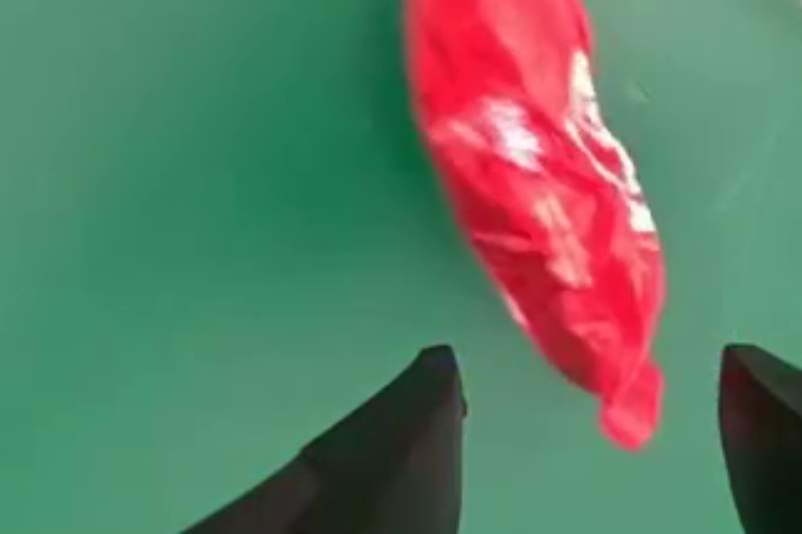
The separation between the fingertips and the red wrapped candy @ (x=525, y=150) measures 0.04 m.
